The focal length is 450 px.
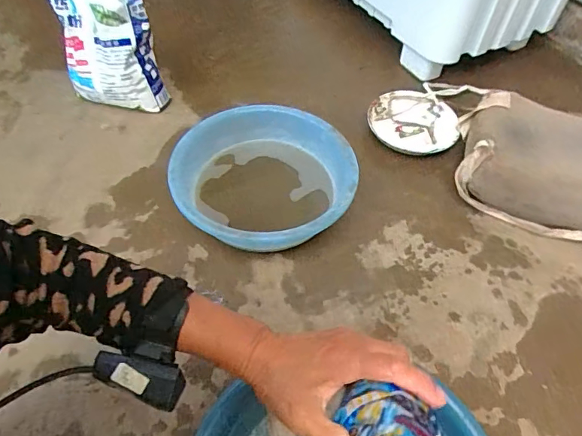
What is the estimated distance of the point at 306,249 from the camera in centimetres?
79.0

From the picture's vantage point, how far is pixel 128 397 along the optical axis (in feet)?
2.058

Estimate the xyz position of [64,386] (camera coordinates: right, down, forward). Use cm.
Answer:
(-32.0, 23.8, 64.0)

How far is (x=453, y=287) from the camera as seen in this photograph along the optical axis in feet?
2.481

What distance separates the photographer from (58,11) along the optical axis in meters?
0.888

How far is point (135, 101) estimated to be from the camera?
99.3 centimetres

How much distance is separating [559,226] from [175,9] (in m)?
1.144

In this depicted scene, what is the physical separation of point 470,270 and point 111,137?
0.764 metres

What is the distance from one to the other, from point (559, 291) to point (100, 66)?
95.9 centimetres

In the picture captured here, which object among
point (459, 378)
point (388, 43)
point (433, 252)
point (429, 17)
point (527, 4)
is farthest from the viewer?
point (429, 17)

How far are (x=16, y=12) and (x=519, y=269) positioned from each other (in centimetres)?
155.1

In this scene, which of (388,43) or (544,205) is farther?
(388,43)

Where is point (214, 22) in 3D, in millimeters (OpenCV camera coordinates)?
(-217, -557, 1290)

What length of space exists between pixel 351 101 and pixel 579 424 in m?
0.917

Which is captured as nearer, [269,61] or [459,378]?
[459,378]

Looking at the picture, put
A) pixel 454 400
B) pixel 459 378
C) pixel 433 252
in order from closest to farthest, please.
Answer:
pixel 454 400 < pixel 459 378 < pixel 433 252

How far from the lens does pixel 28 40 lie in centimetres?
124.2

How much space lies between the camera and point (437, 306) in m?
0.731

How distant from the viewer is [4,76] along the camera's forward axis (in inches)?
43.88

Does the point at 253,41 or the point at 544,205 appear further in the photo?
the point at 253,41

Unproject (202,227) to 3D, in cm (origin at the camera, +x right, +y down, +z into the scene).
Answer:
(-13.9, 1.5, 71.1)

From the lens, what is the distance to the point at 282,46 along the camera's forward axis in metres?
1.265

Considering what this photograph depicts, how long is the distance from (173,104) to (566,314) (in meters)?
0.891
